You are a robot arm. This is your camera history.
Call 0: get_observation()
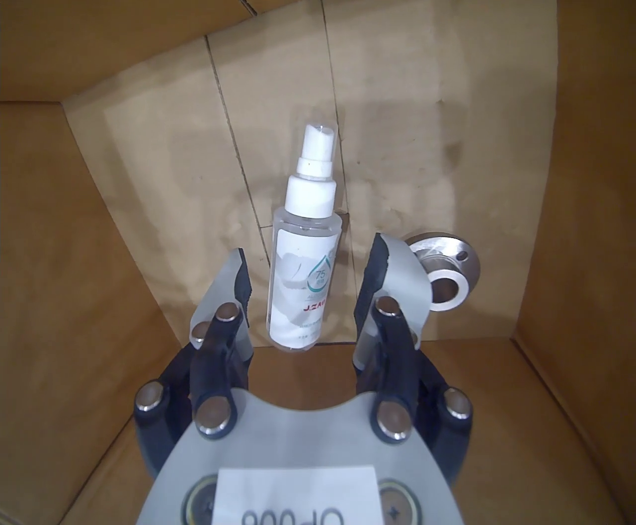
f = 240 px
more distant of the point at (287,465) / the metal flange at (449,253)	The metal flange at (449,253)
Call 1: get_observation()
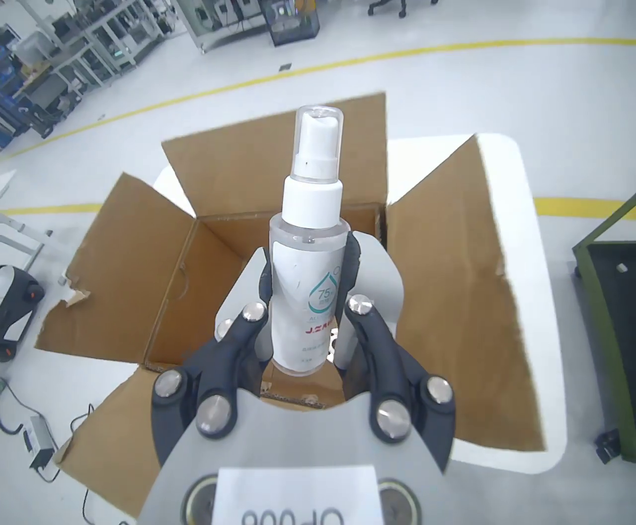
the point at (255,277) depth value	106mm
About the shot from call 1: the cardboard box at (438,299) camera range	184mm
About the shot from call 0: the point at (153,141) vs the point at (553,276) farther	The point at (153,141)
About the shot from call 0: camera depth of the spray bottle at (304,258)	111mm
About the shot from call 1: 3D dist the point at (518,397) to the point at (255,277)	158mm
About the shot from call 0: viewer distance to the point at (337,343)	195mm
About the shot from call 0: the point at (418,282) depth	93mm
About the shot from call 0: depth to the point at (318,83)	121mm
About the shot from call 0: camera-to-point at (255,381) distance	179mm
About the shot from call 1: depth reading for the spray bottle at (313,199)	102mm
